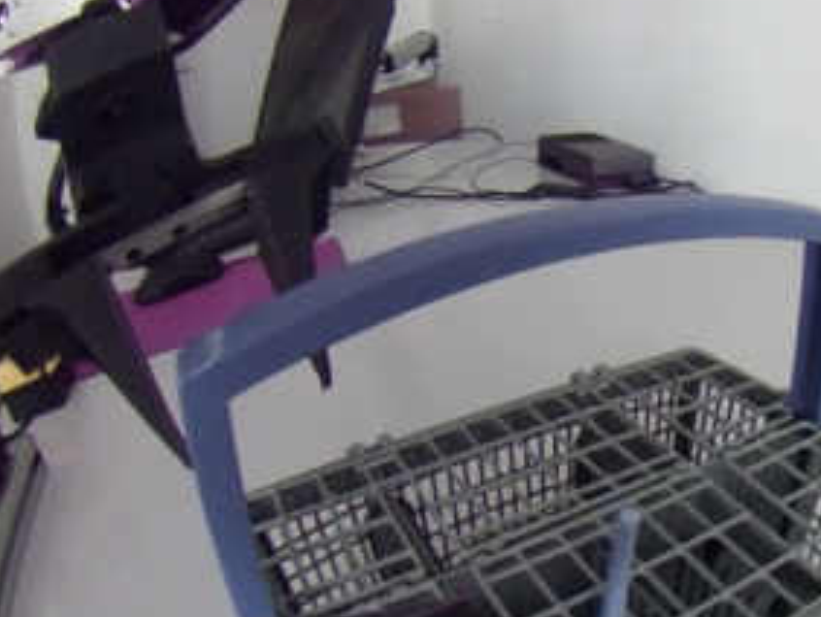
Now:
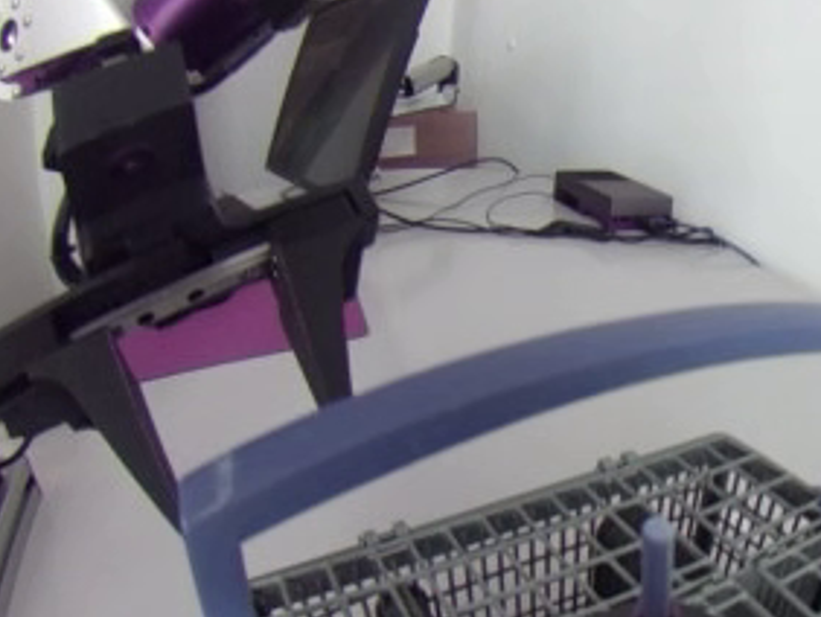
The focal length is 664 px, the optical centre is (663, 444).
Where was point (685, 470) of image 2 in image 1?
[658, 381]
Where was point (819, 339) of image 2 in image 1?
[763, 224]
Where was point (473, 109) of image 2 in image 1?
[455, 82]
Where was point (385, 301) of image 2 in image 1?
hidden
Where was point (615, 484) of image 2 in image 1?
[590, 395]
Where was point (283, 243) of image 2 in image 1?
[257, 174]
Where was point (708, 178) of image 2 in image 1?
[693, 137]
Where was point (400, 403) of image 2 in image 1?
[368, 273]
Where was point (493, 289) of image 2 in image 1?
hidden
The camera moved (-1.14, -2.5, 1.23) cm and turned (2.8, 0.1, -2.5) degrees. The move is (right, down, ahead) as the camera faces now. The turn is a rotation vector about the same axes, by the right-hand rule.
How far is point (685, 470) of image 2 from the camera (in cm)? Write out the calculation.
Same point in image 1: (658, 381)
Lens distortion: small
Without the rotation = (658, 381) rotated by (-2.8, -0.1, 2.5) degrees = (659, 413)
Disparity in y = 413 - 470 = -57 px
Pixels from centre = 413 - 444 = -31 px
Depth = (focal length · move down - pixels from centre · move ahead) / disparity = (664 · (-2.5) - (-31) · 1.23) / (-57) = (-1660 - (-38.13)) / (-57) = -1621.87 / (-57) = 28.5 cm
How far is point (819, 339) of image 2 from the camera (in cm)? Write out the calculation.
Same point in image 1: (763, 224)
Lens distortion: too large to triangulate
Depth by eye ≈ 17.7 cm
